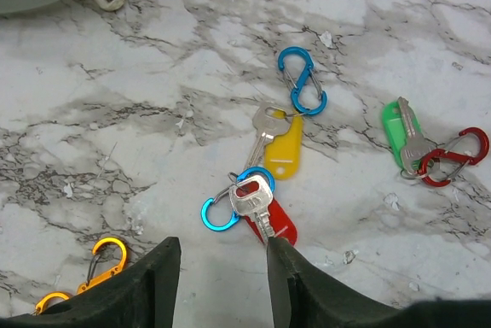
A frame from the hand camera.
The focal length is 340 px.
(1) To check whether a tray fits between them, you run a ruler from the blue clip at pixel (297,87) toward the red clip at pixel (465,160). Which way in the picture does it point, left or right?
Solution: right
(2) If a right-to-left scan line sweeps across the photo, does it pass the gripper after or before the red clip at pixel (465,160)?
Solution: after
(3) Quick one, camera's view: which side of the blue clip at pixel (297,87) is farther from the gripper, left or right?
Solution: right
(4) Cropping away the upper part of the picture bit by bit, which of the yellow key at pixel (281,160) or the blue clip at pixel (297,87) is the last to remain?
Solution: the yellow key
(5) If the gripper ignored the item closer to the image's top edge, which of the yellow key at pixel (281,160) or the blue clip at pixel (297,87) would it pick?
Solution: the yellow key
